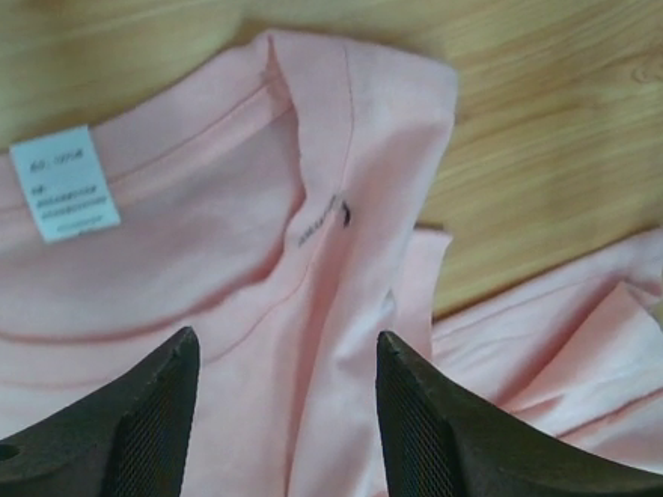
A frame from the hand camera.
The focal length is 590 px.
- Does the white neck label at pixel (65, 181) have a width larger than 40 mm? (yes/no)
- no
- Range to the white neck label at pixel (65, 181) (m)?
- roughly 0.190 m
